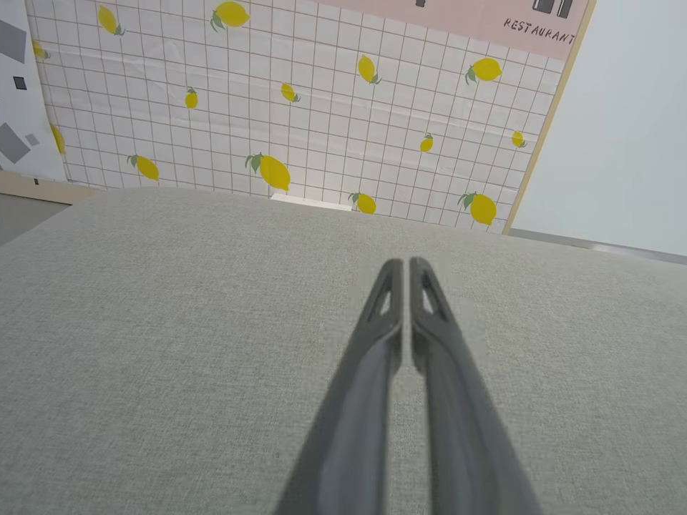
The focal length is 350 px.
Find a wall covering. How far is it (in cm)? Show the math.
Pixel: (305, 99)
Opposite edges: (38, 67), (543, 123)
Apparent size = sqrt((543 - 38)^2 + (123 - 67)^2) = 508 px
Physical size ≈ 124.1 cm
Distance from the camera = focal length * physical size / apparent size = 350 * 124.1 / 508 = 85.5 cm
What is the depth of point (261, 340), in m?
0.246
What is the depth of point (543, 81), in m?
0.834
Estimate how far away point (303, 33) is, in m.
0.766
